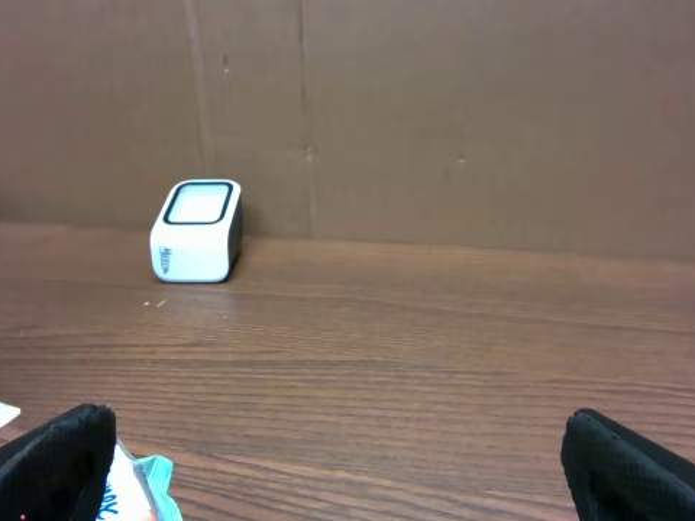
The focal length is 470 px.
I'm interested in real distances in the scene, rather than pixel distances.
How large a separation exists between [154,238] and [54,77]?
312 millimetres

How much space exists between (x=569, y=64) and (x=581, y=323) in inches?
10.85

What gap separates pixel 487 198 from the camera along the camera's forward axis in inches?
22.84

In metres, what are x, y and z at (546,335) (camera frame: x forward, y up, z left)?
(0.436, -0.069, -0.184)

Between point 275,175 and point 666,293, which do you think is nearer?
point 666,293

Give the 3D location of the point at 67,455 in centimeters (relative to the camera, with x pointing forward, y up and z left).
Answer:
(8.0, -3.4, 4.8)

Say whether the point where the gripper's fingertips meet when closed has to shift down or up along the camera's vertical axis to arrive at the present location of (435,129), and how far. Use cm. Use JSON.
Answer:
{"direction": "up", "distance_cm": 19.0}

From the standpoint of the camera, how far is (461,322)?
45.8 centimetres

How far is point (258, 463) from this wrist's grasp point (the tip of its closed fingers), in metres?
0.243

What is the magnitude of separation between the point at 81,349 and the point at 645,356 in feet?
1.638

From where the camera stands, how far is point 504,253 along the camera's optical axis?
23.36 inches

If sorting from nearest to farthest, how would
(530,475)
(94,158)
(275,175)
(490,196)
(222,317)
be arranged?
(530,475) < (222,317) < (490,196) < (275,175) < (94,158)

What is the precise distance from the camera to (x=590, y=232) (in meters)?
0.572

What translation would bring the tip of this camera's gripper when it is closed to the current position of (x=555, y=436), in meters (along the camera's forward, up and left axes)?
(0.232, -0.088, -0.146)

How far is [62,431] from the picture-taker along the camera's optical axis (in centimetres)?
7.9

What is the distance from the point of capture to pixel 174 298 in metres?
0.504

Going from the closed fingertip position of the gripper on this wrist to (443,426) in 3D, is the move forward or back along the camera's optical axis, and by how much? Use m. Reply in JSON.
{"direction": "forward", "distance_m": 0.241}

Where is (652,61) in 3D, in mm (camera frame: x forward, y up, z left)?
(486, 207, -316)

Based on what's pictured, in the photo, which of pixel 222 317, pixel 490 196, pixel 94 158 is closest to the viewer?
pixel 222 317

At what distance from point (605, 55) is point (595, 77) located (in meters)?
0.022

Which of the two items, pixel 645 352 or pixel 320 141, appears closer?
pixel 645 352

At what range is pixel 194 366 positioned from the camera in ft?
1.314

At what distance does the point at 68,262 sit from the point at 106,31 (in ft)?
0.980

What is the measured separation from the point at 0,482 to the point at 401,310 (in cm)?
42.7

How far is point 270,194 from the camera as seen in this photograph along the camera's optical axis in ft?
2.090

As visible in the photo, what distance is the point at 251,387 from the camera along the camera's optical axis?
1.236ft

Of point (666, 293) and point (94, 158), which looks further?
point (94, 158)
